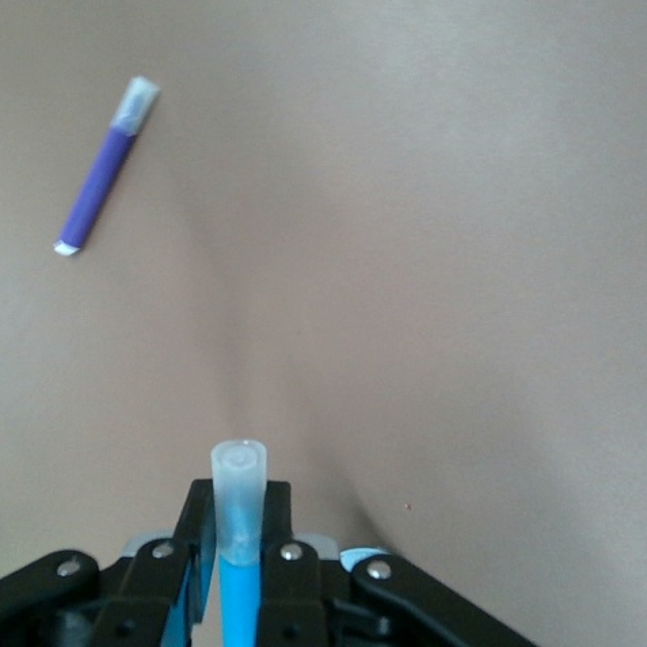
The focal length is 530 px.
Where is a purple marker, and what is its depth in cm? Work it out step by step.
Pixel: (141, 94)
Edges: (62, 253), (147, 81)
Apparent span = sqrt((147 - 62)^2 + (253 - 81)^2) = 192 px
Real span ≈ 13.4 cm
Depth = focal length * real span / apparent span = 530 * 13.4 / 192 = 37.0 cm
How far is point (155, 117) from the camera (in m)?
0.35
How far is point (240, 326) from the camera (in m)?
0.35
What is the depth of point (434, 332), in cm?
30.5
